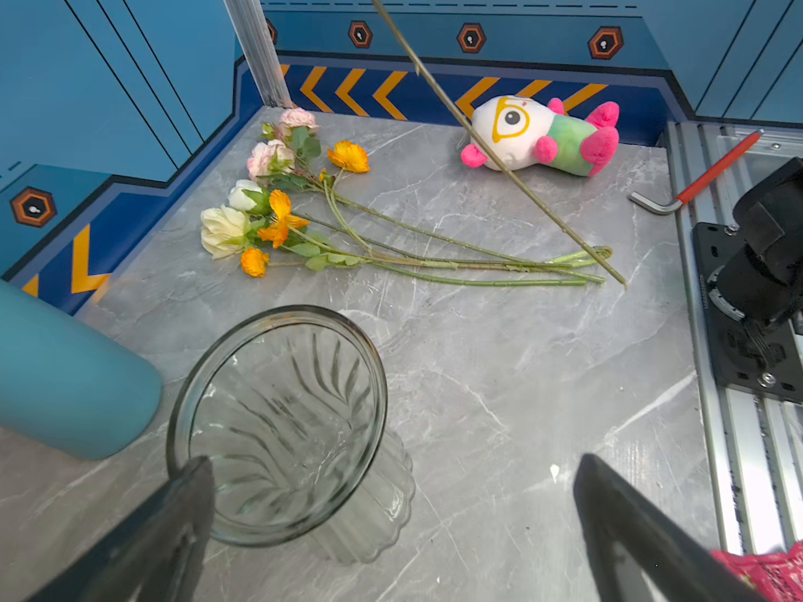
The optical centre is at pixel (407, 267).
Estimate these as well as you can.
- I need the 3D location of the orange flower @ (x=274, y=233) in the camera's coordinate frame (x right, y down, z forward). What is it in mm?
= [-150, -36, 461]
